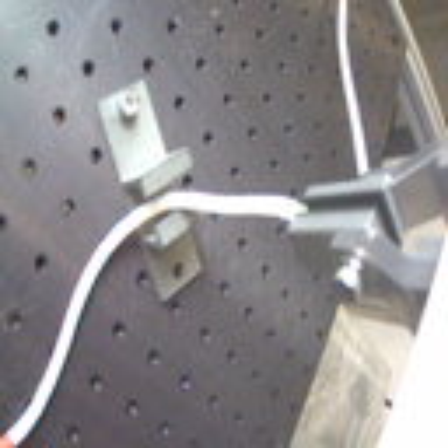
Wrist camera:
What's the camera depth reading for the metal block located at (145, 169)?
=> The range from the camera to the metal block located at (145, 169) is 0.187 m.
